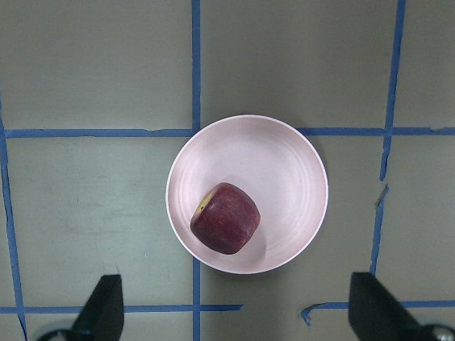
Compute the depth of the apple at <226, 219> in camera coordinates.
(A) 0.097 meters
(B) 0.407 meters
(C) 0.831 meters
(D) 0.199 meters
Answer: B
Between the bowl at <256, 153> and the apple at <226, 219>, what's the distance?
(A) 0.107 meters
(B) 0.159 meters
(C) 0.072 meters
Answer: A
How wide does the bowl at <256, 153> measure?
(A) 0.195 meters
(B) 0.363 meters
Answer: A
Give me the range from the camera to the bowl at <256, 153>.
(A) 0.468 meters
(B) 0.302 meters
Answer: A
